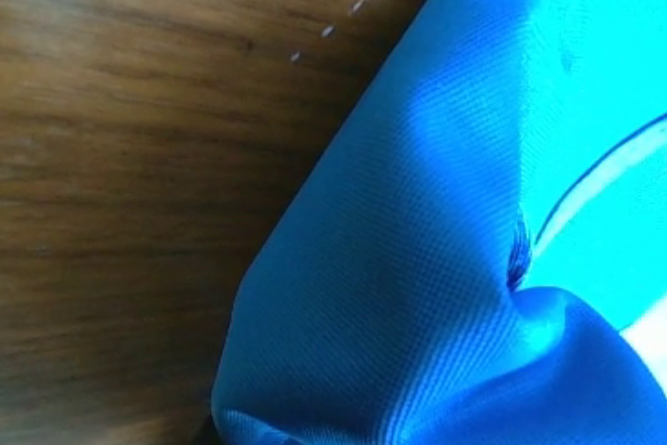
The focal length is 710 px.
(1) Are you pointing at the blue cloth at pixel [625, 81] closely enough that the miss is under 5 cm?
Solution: No.
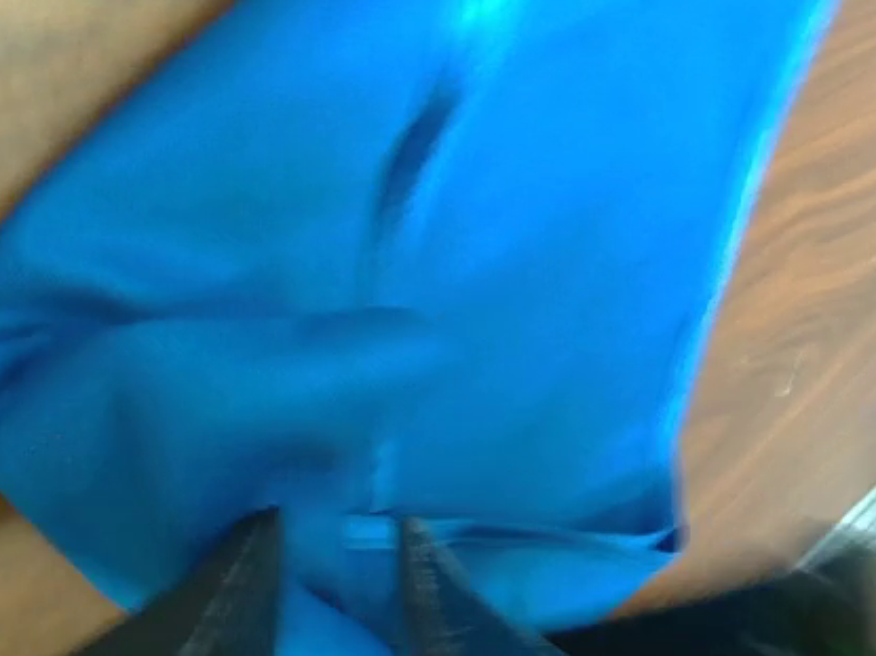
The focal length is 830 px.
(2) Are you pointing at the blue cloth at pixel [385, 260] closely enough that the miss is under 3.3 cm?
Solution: Yes.
